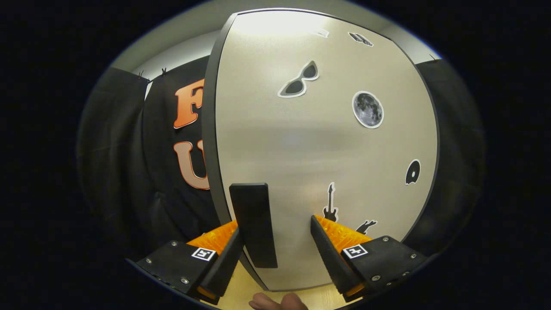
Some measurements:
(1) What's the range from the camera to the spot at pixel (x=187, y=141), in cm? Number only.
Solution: 60.5
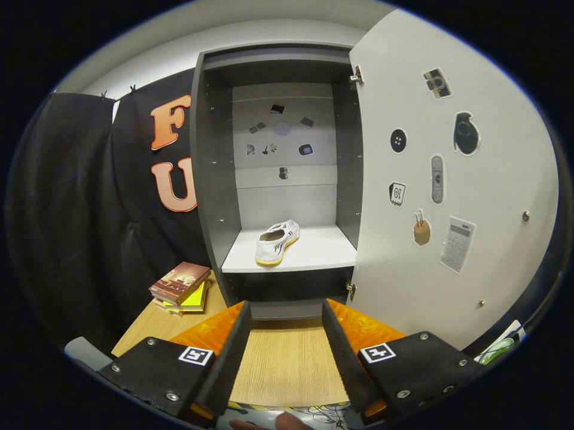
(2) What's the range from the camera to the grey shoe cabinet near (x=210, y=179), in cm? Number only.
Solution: 40.5
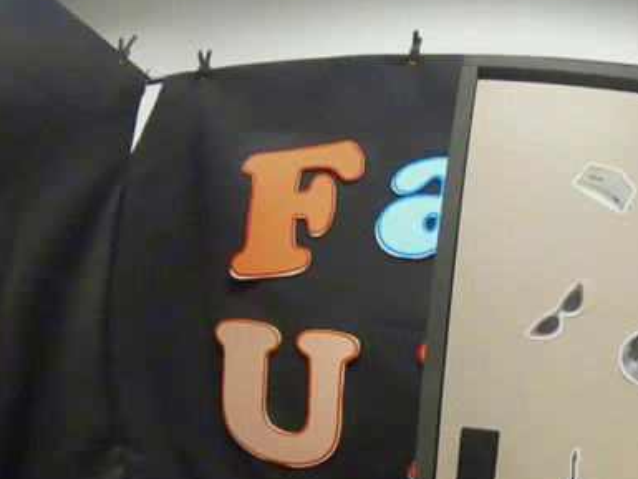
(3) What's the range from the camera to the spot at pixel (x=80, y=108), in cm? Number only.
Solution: 110.4
